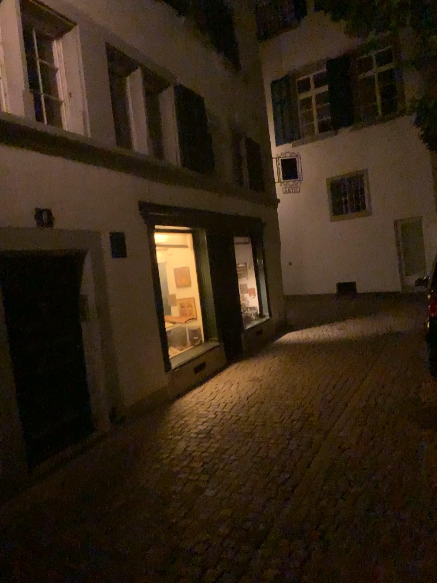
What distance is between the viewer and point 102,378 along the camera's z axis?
196 inches

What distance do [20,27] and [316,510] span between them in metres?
4.69

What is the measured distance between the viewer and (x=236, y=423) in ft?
15.9

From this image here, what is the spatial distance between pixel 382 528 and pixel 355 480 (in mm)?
640

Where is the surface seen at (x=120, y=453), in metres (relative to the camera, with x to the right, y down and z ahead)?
(-0.87, 1.51, 4.36)

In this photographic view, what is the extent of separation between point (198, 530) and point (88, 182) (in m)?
3.40

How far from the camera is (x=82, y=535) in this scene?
3.05m

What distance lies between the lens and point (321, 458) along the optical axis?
3885mm

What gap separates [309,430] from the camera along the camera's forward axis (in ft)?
14.8

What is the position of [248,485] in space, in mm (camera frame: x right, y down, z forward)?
(226, 1473, 3566)

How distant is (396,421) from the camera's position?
445 centimetres

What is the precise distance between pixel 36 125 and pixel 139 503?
3230mm

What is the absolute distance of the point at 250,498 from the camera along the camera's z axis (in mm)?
3359

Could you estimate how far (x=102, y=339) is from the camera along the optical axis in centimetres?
499

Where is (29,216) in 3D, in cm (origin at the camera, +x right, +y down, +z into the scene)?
(-160, -59, 412)

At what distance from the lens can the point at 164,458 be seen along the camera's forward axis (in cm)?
418
